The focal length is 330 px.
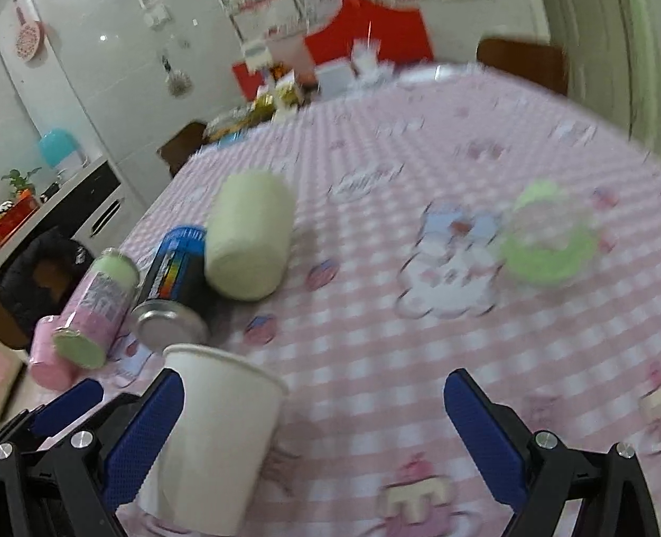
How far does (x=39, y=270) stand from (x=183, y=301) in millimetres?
954

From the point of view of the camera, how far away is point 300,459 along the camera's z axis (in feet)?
0.510

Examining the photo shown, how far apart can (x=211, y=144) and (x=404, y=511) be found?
937mm

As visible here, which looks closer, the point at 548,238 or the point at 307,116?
the point at 548,238

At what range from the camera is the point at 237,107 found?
1199 millimetres

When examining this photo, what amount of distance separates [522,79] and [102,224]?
5.353 ft

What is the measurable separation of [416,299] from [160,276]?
0.188m

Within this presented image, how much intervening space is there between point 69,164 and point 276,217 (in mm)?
1541

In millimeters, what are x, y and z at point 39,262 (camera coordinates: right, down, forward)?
(-916, -31, 730)

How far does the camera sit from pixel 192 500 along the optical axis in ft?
0.339

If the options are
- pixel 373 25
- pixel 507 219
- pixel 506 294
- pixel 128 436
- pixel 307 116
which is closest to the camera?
pixel 128 436

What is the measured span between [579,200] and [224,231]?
0.308 meters

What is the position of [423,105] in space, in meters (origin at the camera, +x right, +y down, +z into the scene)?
(0.172, -0.297, 0.527)

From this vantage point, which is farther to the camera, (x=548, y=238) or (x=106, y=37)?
(x=106, y=37)

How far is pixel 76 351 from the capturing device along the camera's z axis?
0.248 m

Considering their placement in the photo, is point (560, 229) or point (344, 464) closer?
point (344, 464)

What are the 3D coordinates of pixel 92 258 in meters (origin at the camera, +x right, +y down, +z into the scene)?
(-0.811, -0.041, 0.902)

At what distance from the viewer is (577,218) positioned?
21.5cm

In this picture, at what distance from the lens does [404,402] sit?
16.4cm

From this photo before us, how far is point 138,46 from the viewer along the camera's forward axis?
0.958m

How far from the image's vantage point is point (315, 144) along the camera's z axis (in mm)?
522

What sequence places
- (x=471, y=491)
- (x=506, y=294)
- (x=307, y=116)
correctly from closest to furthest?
(x=471, y=491) → (x=506, y=294) → (x=307, y=116)

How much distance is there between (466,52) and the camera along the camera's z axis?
3.384ft
